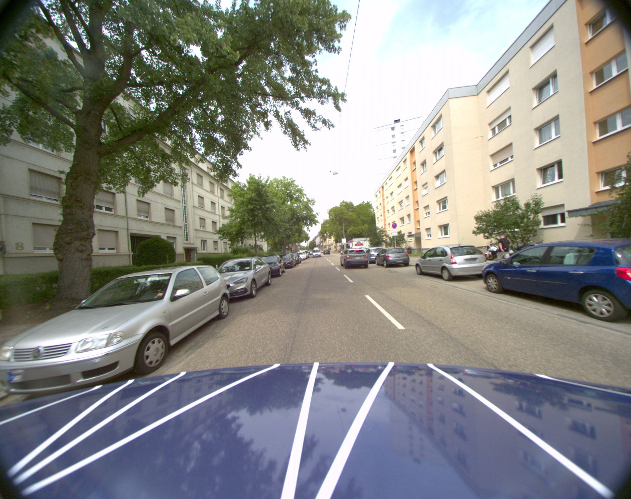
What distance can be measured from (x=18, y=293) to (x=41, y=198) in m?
11.0

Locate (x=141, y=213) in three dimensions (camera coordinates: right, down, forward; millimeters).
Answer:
(-15811, -3438, 20003)

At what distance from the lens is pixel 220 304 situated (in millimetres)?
5451

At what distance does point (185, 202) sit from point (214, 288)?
26.1m

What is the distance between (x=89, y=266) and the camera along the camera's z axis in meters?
7.22

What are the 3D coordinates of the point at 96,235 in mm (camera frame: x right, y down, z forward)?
(-7204, -537, 7239)

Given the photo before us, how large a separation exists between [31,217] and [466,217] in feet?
101

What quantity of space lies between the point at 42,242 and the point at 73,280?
1039 cm

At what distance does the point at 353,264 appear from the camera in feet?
50.9

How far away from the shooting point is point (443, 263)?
9.47 m

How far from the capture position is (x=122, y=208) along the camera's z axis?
58.5ft

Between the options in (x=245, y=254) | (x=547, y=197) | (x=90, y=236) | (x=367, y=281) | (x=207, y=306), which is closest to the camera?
(x=207, y=306)

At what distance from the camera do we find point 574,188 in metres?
13.0

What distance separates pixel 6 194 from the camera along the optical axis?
11194 mm

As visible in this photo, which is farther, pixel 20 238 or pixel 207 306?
pixel 20 238

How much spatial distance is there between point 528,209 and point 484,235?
2876 mm

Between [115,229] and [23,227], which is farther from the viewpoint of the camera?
[115,229]

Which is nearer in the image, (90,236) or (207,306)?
(207,306)

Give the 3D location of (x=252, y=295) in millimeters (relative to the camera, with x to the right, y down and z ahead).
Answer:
(-2255, 1530, 7765)

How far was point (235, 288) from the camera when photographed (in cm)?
717

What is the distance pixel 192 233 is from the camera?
28.0m

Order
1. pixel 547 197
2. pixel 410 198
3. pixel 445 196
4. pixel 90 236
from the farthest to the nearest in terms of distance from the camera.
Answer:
1. pixel 410 198
2. pixel 445 196
3. pixel 547 197
4. pixel 90 236

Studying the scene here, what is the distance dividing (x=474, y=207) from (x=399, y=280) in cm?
1551
